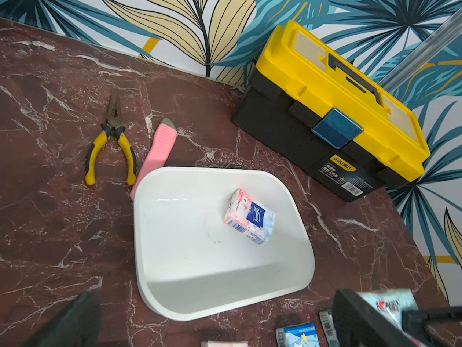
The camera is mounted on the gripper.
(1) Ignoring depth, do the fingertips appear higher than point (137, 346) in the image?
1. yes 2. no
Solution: 1.
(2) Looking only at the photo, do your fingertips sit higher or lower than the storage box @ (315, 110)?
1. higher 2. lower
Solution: 2.
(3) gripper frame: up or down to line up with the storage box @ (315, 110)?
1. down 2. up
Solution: 1.
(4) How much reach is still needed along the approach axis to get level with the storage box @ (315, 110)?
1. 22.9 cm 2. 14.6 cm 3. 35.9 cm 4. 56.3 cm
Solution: 3.
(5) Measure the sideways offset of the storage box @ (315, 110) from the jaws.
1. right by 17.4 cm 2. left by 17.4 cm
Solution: 1.
